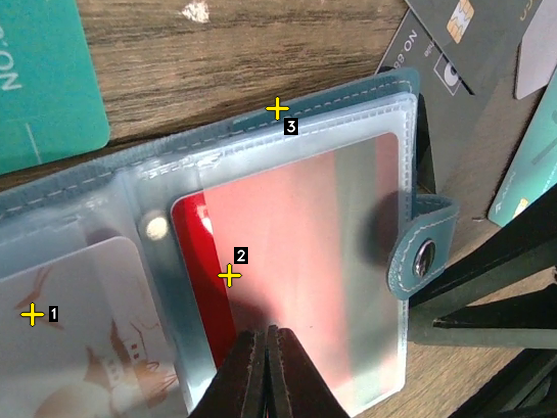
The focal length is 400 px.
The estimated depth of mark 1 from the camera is 0.060 metres.
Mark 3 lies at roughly 0.082 metres from the camera.
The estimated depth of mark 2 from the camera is 0.084 metres.
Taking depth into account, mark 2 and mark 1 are 0.037 metres apart.
